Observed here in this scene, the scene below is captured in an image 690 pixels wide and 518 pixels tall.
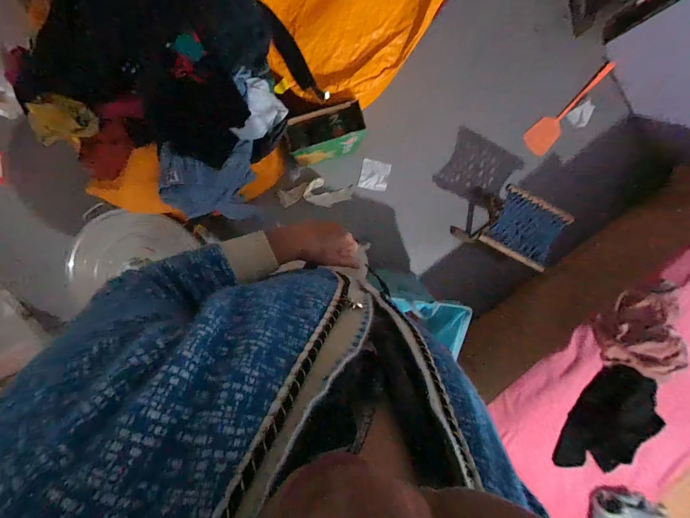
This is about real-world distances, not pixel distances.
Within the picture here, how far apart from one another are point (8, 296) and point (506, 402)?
2.044 meters

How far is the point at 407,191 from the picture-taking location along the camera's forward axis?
1716mm

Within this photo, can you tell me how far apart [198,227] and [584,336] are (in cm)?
131.6

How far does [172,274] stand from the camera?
1.250ft

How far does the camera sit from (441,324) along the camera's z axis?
108.6cm

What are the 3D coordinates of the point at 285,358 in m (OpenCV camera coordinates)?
(-0.044, 0.074, 0.225)

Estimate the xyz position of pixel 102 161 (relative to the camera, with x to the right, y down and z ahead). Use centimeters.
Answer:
(-64.7, -26.0, 81.1)

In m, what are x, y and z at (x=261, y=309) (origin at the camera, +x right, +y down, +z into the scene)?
(-0.070, 0.042, 0.257)

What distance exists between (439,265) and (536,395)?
710 mm

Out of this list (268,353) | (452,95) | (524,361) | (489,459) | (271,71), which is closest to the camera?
(268,353)

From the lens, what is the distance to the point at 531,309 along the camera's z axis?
1.175 m

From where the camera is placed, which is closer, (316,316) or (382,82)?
(316,316)

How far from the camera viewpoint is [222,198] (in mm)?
891

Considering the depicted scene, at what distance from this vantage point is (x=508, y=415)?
1065 millimetres

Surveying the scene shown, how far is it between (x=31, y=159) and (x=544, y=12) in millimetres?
2270

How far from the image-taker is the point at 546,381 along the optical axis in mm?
1022

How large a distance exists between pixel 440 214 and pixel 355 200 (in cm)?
45.9

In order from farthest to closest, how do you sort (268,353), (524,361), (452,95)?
(452,95), (524,361), (268,353)

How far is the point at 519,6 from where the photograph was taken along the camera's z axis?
1.327 meters

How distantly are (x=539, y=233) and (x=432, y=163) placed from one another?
0.676 metres

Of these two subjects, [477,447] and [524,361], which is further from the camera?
[524,361]

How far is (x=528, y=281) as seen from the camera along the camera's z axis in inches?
46.43

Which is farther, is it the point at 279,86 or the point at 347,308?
the point at 279,86
